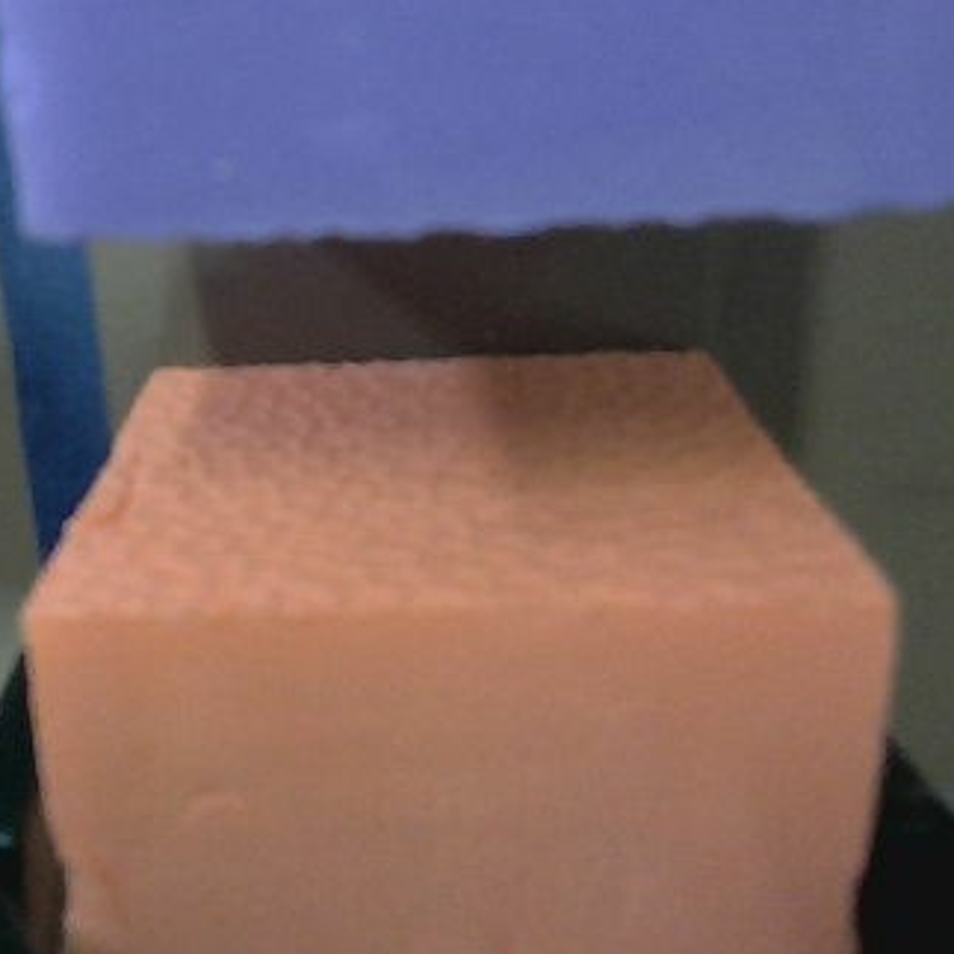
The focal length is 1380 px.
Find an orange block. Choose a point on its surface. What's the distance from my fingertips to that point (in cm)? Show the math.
Where the fingertips would meet: at (419, 697), depth ~ 15.9 cm
Orange block: at (462, 683), depth ~ 9.9 cm
Forward = object depth - fingertip depth = 9.9 - 15.9 = -6.0 cm
Right of the fingertips ~ -0.1 cm
Down from the fingertips ~ -1.6 cm
Total distance = sqrt(forward**2 + right**2 + down**2) = sqrt((-6.0)**2 + (-0.1)**2 + (-1.6)**2) = 6.2 cm
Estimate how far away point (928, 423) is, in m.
0.147
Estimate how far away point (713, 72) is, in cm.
7.8
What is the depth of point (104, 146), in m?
0.080
